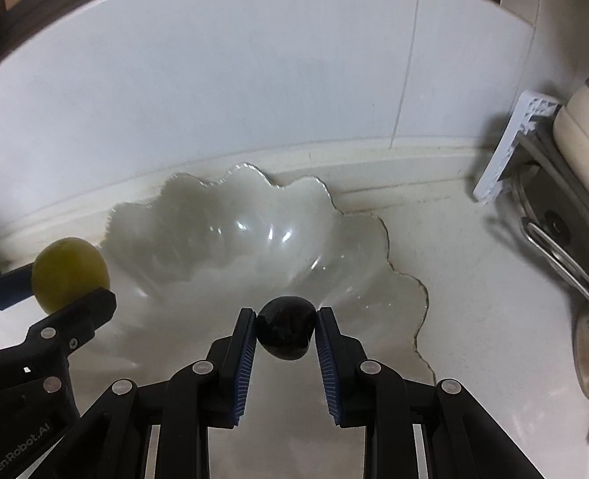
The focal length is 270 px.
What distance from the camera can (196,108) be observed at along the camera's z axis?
8.18 inches

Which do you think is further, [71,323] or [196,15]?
[196,15]

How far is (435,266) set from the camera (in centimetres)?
25.5

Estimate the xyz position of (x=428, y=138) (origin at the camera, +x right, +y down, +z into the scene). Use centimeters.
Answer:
(16.1, -12.0, 28.3)

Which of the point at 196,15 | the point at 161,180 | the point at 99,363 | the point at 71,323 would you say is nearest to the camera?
the point at 71,323

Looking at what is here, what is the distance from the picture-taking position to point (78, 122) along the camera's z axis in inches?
6.91

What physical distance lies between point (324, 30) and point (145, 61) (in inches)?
5.70

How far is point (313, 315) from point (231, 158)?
196mm

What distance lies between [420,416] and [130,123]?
277mm

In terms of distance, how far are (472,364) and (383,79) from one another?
0.277m

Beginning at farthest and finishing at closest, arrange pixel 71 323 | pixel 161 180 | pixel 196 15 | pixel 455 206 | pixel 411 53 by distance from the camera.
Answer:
pixel 455 206, pixel 161 180, pixel 411 53, pixel 196 15, pixel 71 323

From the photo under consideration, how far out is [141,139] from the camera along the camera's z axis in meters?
0.216

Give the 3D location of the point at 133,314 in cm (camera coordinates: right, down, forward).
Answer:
(-14.5, 6.7, 20.9)

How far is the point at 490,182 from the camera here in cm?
26.0

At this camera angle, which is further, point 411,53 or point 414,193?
point 414,193

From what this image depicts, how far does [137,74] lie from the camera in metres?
0.164

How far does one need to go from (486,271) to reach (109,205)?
0.427 metres

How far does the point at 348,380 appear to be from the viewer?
7.1 centimetres

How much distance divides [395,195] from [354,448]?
10.63 inches

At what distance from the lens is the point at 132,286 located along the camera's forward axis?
0.709 ft

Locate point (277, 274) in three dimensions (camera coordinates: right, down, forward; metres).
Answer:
(-0.015, 0.031, 0.239)

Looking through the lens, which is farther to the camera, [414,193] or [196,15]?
[414,193]

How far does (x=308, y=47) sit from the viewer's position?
0.183 metres
